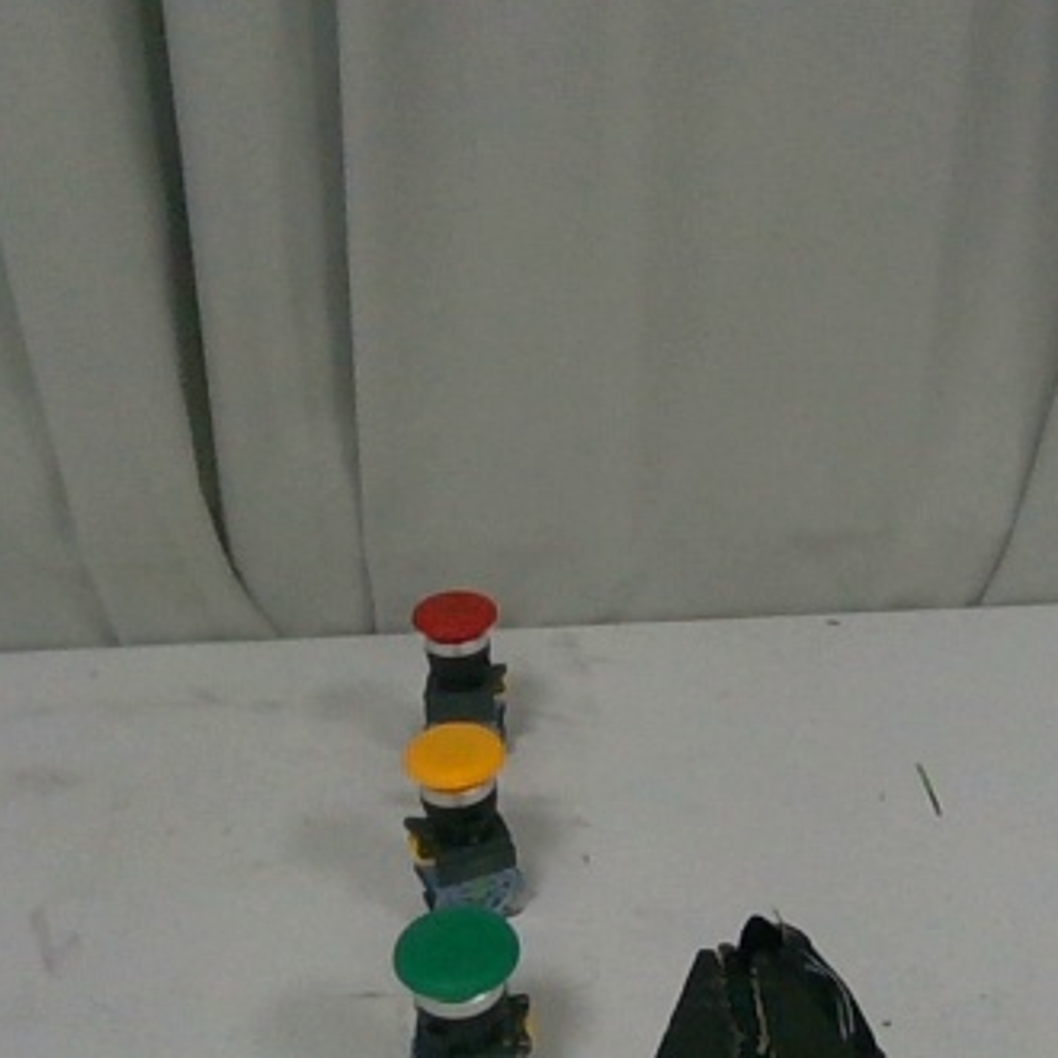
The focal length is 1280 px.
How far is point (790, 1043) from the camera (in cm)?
8.5
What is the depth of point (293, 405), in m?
0.601
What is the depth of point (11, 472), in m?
0.624
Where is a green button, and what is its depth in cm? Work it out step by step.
Pixel: (456, 953)
Edge pixels: (395, 955), (517, 955)
Size in pixels = 517 - 395 = 122 px
True size ~ 3.6 cm
Distance = focal length * true size / size in pixels = 1280 * 3.6 / 122 = 37.8 cm
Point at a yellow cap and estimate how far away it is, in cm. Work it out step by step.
Pixel: (456, 755)
Edge pixels: (405, 756), (501, 756)
Size in pixels = 501 - 405 = 96 px
True size ~ 3.6 cm
Distance = focal length * true size / size in pixels = 1280 * 3.6 / 96 = 48.0 cm
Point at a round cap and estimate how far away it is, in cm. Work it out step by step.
Pixel: (456, 617)
Edge pixels: (415, 617), (495, 617)
Size in pixels = 495 - 415 = 80 px
True size ~ 3.6 cm
Distance = focal length * true size / size in pixels = 1280 * 3.6 / 80 = 57.6 cm
